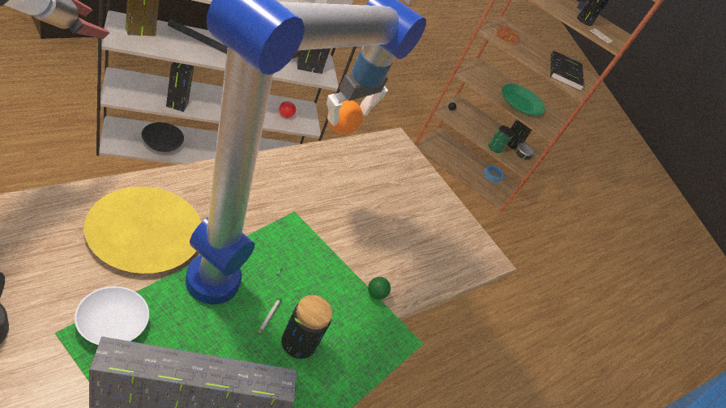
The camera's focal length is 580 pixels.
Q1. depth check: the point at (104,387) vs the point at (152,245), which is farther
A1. The point at (152,245).

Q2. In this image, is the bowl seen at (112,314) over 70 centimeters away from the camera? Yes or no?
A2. Yes.

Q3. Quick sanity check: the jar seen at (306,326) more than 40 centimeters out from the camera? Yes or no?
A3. Yes.

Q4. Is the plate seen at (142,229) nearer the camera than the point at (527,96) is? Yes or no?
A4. Yes.

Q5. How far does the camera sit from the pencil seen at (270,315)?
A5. Approximately 117.0 centimeters.

